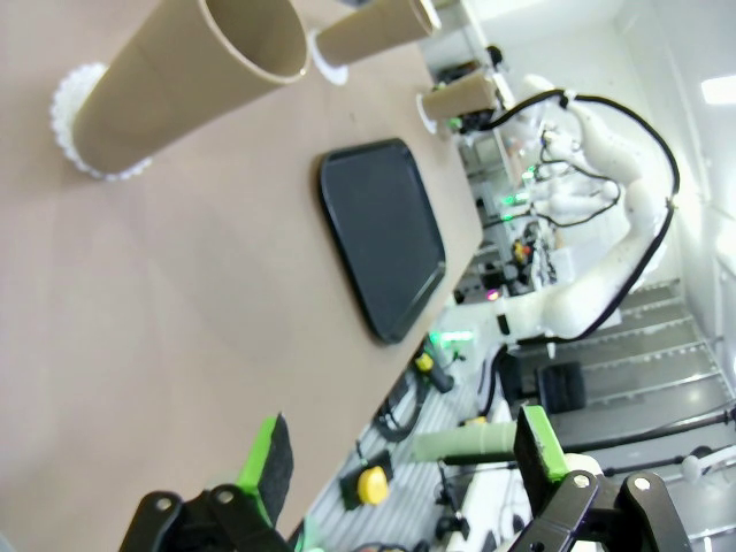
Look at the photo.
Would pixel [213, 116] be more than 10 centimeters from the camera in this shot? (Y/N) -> Y
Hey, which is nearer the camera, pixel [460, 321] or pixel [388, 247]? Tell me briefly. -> Between pixel [460, 321] and pixel [388, 247], the lens is nearest to pixel [388, 247].
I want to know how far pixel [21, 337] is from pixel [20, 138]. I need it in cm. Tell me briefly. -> The straight-line distance between pixel [21, 337] and pixel [20, 138] is 12.7 centimeters.
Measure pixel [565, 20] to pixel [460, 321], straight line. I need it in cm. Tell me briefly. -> As the crow flies, pixel [565, 20] to pixel [460, 321] is 432.4 centimeters.
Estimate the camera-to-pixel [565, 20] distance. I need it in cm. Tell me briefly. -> Pixel [565, 20] is at a depth of 358.5 centimeters.
